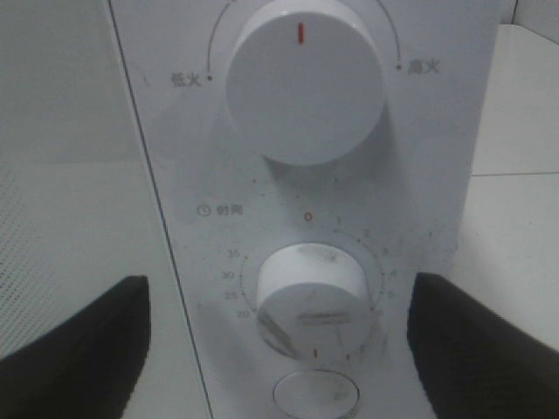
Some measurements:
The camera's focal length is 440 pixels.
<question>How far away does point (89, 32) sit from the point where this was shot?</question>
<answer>4.3 inches</answer>
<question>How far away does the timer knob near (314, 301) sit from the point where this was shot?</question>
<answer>5.2 inches</answer>
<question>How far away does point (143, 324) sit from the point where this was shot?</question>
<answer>4.5 inches</answer>
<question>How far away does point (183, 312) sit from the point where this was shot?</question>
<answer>6.3 inches</answer>
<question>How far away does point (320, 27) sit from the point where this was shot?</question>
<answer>3.6 inches</answer>
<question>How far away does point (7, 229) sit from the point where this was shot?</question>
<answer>5.6 inches</answer>
